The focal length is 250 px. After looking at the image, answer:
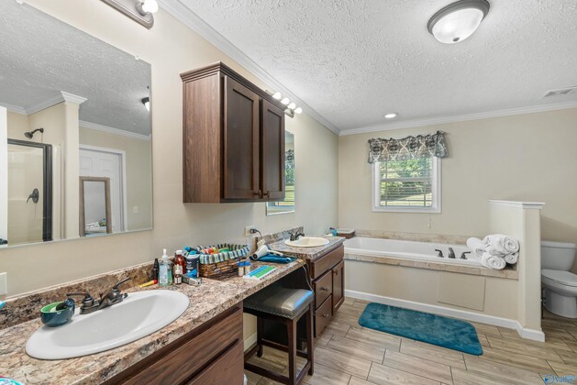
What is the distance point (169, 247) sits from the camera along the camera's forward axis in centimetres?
155

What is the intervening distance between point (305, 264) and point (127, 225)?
1293mm

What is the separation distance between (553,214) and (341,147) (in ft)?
9.56

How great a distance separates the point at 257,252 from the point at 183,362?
1054 mm

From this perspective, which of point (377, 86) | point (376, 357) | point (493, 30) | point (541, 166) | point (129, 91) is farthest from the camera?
point (541, 166)

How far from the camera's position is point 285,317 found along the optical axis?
5.42 feet

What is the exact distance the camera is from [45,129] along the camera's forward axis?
105 cm

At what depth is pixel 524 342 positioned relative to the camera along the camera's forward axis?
2.33 meters

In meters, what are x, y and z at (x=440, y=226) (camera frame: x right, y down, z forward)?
(2.28, 0.51, 3.76)

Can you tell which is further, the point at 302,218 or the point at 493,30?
the point at 302,218

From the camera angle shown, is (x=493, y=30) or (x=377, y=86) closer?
(x=493, y=30)

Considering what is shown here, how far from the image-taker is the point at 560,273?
279 cm

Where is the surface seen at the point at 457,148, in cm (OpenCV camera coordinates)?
(246, -65, 366)

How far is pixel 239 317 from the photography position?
1226 millimetres

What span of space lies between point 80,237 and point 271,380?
1.62 metres

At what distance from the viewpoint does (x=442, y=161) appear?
376 cm

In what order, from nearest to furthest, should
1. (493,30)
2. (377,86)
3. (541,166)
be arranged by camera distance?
1. (493,30)
2. (377,86)
3. (541,166)

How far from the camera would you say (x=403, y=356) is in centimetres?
213

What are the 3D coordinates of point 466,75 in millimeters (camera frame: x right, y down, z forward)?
(1719, -1129, 2430)

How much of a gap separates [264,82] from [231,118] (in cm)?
105

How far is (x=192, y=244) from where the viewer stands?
1.71m

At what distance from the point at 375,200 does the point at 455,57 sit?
2441mm

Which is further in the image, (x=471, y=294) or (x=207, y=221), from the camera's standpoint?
(x=471, y=294)
